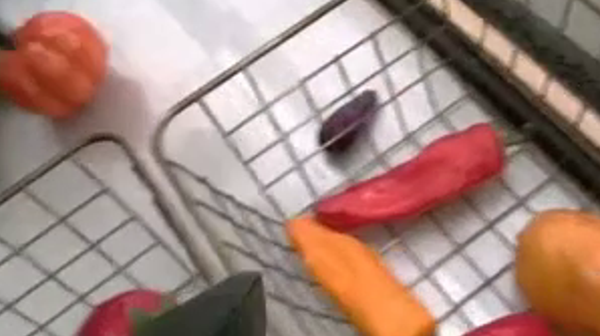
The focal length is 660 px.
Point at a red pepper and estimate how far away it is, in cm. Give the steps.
Position in the image: (458, 163)
Edges: (330, 226), (501, 141)
Apparent span = sqrt((501 - 330)^2 + (226 - 141)^2) = 191 px
Physical span ≈ 11.6 cm
Distance = focal length * physical span / apparent span = 660 * 11.6 / 191 = 40.1 cm
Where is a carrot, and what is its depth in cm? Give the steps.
Position in the image: (391, 318)
Edges: (337, 304), (382, 264)
Apparent span = sqrt((382 - 337)^2 + (304 - 264)^2) = 60 px
Physical span ≈ 3.5 cm
Distance = focal length * physical span / apparent span = 660 * 3.5 / 60 = 38.5 cm
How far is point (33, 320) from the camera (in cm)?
43.3
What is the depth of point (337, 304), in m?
0.388
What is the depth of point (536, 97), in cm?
43.1
